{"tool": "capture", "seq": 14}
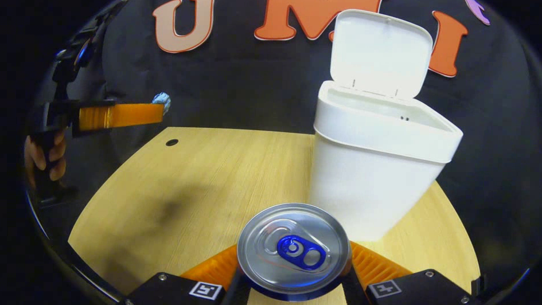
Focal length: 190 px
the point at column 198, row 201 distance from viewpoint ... 36.2 cm
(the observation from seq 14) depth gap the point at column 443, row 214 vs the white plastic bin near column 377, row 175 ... 11.6 cm
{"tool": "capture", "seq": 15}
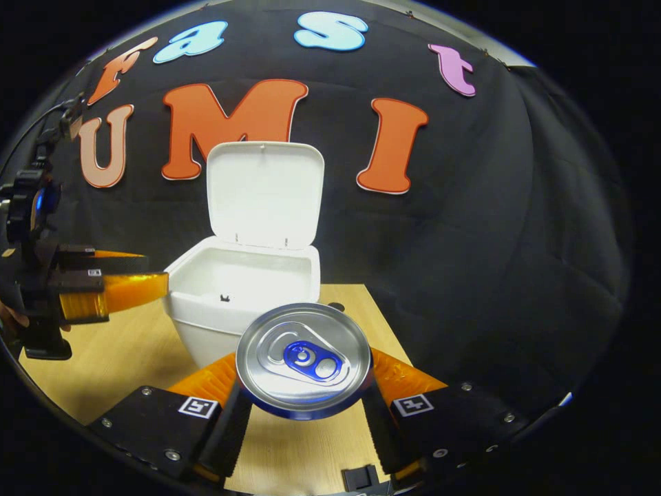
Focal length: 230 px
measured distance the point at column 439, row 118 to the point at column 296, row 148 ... 44.2 cm
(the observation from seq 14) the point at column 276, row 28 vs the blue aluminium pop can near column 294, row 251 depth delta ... 29.1 cm
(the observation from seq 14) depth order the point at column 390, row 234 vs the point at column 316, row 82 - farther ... The point at column 316, row 82
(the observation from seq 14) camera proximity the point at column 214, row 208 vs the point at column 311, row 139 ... The point at column 214, row 208
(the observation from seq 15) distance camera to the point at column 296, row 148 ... 29.7 cm
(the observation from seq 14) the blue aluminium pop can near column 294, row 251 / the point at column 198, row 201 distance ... 32.4 cm
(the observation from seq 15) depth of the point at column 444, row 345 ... 66.8 cm
